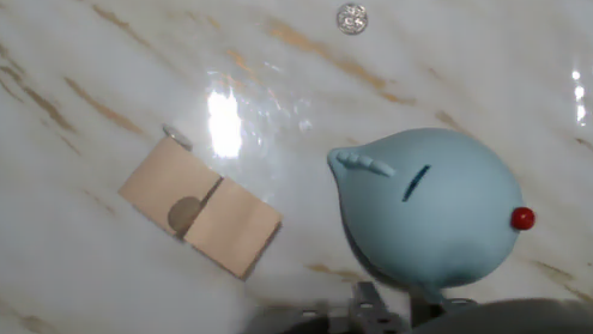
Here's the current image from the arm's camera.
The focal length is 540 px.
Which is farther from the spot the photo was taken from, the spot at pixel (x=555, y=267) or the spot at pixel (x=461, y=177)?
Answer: The spot at pixel (x=555, y=267) is deeper.
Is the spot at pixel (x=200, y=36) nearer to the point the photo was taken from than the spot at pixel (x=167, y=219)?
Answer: no
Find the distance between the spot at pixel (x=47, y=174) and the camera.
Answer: 40.4 centimeters from the camera.
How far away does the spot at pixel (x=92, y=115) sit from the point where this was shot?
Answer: Around 41.0 centimeters.
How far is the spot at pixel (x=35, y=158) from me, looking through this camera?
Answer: The depth is 40.4 centimeters.
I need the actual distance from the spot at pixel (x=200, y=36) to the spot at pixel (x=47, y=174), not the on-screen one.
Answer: About 15.4 centimeters apart.
